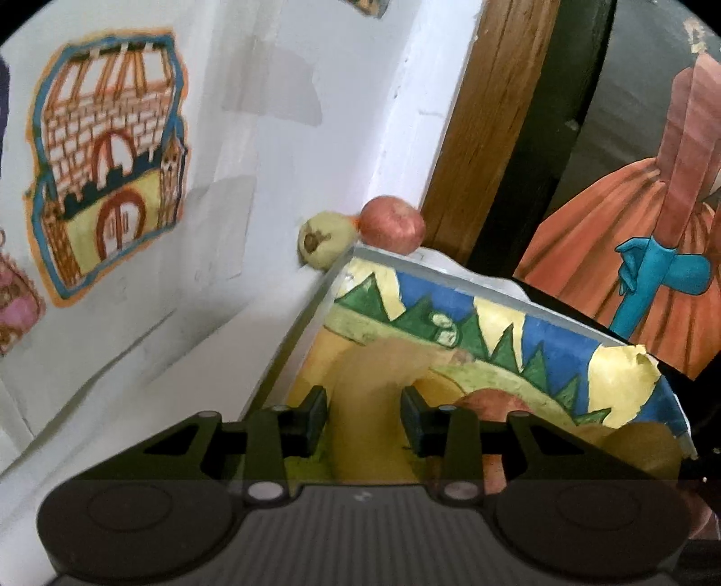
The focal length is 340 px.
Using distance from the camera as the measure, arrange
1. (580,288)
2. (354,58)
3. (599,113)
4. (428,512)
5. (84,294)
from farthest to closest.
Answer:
1. (580,288)
2. (599,113)
3. (354,58)
4. (84,294)
5. (428,512)

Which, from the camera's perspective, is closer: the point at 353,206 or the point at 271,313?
the point at 271,313

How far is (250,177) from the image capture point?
187mm

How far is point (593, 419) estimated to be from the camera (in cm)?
22.6

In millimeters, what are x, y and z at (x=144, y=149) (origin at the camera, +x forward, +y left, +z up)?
(106, 91, 68)

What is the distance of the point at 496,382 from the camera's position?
0.24 m

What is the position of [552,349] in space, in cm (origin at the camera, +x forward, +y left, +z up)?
(28.2, -18.2, -3.5)

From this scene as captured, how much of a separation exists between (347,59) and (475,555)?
0.29 meters

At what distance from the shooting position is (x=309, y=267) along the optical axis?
0.30 m

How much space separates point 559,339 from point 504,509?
0.954 feet

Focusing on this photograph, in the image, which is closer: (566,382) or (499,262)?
(566,382)

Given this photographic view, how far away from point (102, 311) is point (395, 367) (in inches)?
6.33

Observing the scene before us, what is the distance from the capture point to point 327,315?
0.833ft

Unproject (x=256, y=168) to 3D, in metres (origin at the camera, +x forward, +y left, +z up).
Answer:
(0.187, 0.066, 0.090)

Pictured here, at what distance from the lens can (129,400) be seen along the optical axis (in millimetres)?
154

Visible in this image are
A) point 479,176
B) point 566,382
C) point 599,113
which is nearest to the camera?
point 566,382

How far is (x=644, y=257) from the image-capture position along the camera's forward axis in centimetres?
45.3

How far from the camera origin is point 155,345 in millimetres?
170

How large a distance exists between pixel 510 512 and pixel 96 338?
16.8 centimetres

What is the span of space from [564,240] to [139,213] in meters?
0.62

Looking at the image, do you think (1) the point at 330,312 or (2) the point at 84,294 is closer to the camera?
(2) the point at 84,294

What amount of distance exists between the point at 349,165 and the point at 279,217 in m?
0.11

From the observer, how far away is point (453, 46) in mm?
266
